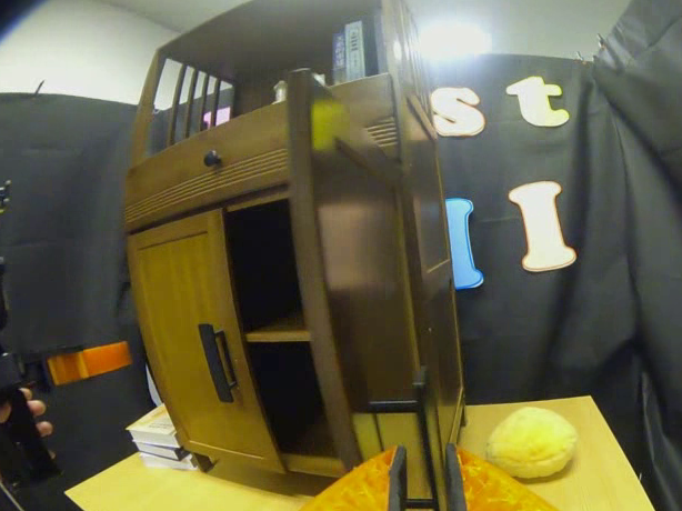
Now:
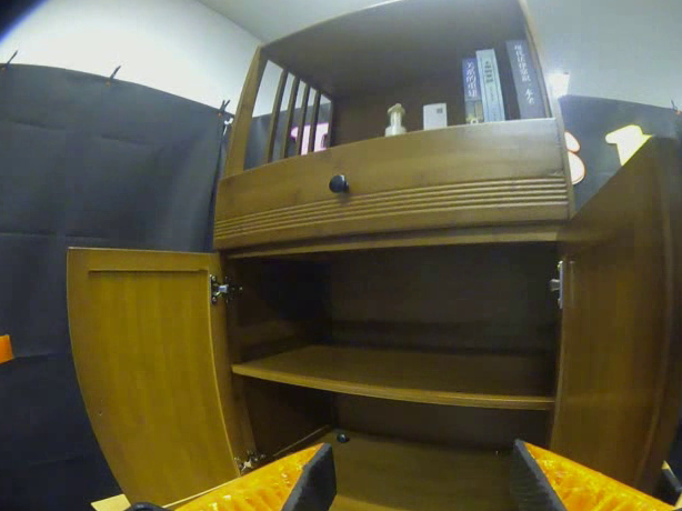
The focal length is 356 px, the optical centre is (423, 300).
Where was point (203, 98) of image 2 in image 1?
[124, 97]
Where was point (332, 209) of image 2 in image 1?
[210, 180]
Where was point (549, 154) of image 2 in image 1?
[379, 105]
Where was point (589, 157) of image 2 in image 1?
[489, 108]
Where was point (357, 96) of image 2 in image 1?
[256, 78]
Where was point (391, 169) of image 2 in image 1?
[253, 139]
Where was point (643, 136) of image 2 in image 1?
[545, 85]
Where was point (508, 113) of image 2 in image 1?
[368, 75]
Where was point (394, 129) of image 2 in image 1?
[275, 103]
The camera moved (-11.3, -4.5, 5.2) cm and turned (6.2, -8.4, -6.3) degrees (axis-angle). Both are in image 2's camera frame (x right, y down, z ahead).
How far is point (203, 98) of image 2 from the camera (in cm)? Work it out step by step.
Match in image 1: (124, 97)
Lens distortion: too large to triangulate
Estimated depth ≈ 119.5 cm
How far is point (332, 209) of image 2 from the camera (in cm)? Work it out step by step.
Match in image 1: (210, 180)
Lens distortion: too large to triangulate
Estimated depth ≈ 46.4 cm
